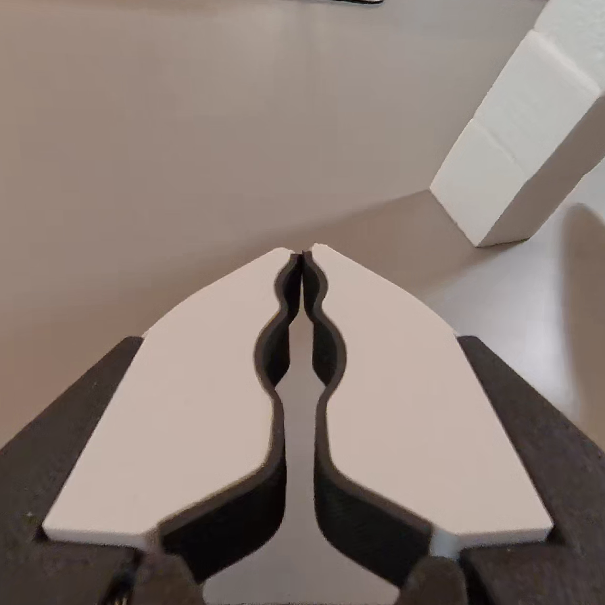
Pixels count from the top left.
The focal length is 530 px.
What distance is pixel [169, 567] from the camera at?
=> 6.1 cm
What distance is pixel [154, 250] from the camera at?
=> 22.6 cm
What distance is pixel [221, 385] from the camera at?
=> 8.5 cm
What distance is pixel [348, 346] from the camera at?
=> 9.3 cm
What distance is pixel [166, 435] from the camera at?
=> 7.7 cm
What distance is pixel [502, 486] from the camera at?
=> 7.0 cm
